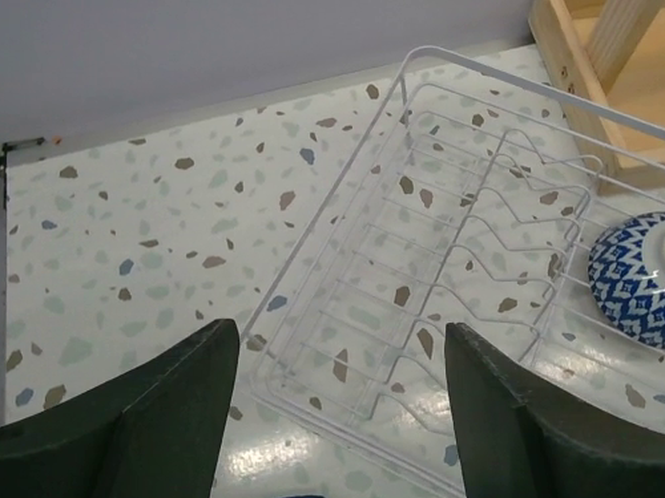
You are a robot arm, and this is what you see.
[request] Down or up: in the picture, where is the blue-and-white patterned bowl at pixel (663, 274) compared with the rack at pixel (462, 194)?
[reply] down
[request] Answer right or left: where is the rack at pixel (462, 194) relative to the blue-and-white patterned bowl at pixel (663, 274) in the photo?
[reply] left
